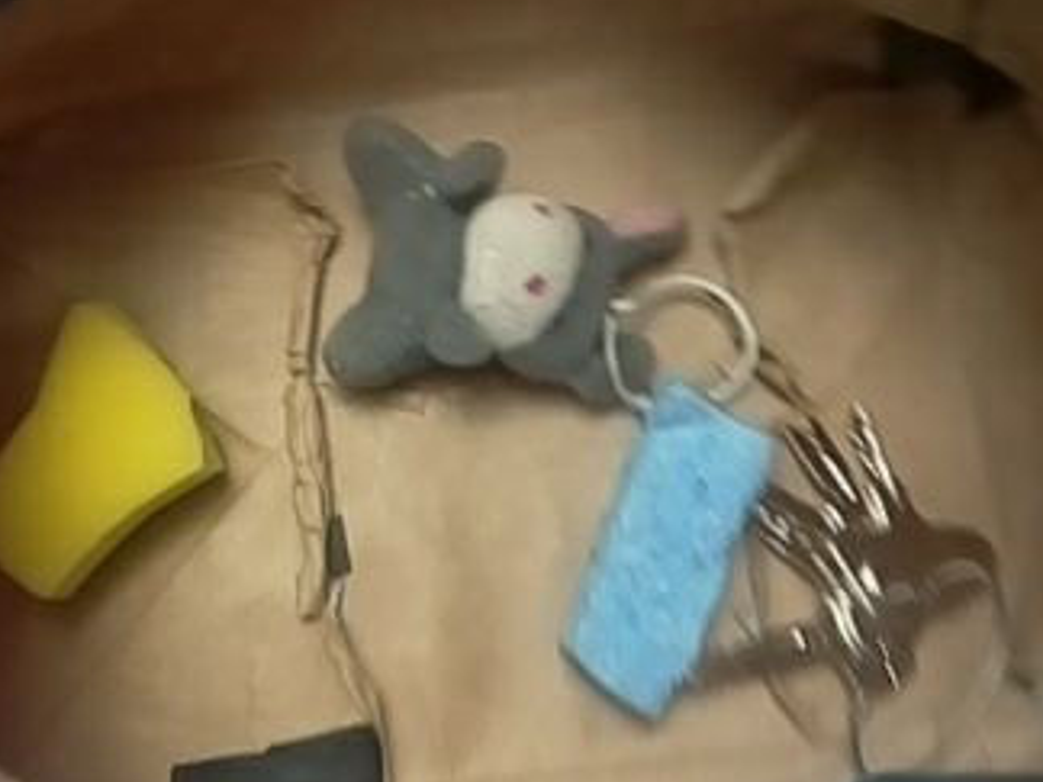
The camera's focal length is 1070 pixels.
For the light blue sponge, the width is 0.03 m.
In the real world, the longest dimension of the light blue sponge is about 0.07 m.
